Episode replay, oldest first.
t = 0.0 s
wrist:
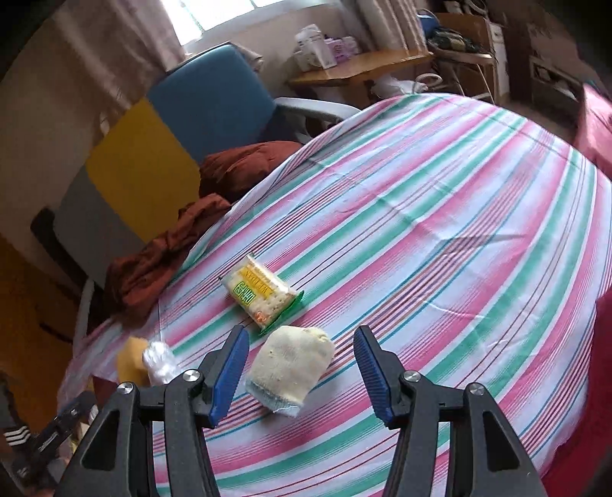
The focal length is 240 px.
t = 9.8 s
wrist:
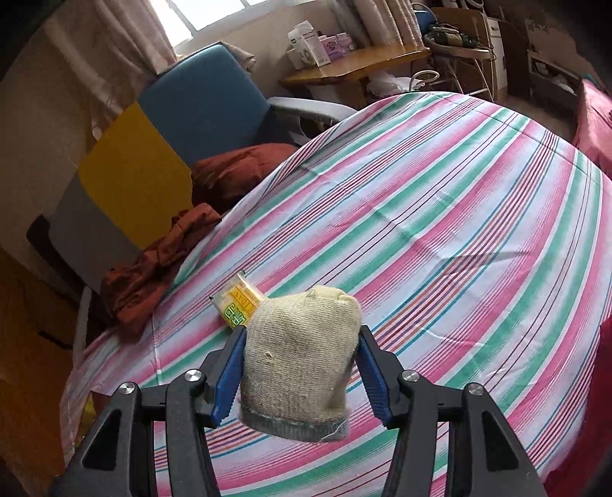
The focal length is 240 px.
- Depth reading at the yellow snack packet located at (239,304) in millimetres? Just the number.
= 245
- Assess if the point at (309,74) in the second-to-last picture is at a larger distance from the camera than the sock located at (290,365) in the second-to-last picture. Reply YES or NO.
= YES.
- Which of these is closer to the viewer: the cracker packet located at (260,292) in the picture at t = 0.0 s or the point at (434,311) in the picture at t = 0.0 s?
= point at (434,311) in the picture at t = 0.0 s
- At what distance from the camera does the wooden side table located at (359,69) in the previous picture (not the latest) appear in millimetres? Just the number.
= 605
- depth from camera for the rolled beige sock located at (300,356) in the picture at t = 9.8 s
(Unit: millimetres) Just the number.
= 93
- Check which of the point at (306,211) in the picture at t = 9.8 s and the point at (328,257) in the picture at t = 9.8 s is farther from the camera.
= point at (306,211) in the picture at t = 9.8 s
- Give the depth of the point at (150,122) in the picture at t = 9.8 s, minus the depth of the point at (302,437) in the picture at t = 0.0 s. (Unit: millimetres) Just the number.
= 427
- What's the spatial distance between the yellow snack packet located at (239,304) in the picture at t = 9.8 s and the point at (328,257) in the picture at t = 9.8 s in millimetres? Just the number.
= 108
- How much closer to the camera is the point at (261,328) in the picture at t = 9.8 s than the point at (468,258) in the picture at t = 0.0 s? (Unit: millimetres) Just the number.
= 81
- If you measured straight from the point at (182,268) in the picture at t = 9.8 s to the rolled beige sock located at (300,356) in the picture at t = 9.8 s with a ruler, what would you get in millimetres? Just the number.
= 309
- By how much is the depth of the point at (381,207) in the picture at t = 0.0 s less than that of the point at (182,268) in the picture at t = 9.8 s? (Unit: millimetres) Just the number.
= 76
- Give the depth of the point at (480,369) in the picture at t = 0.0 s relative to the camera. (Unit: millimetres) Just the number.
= 130
